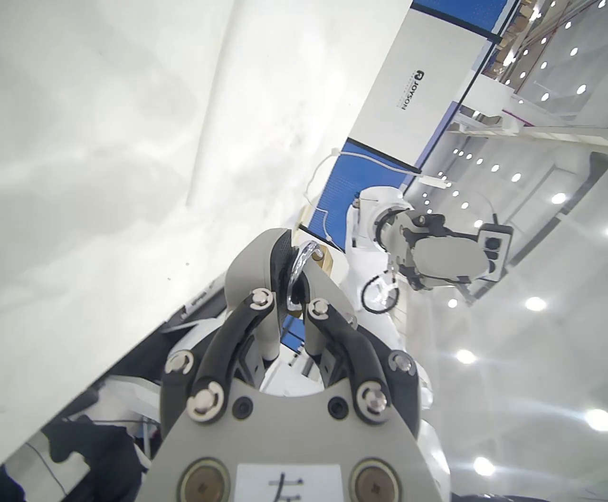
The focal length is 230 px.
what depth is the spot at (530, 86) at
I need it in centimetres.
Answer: 593.7
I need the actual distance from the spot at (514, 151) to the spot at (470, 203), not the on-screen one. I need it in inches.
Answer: 84.8
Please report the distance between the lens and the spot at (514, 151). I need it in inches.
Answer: 276.5
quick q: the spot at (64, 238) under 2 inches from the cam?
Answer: No.
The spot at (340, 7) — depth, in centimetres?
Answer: 23.7
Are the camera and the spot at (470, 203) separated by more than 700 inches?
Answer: No.
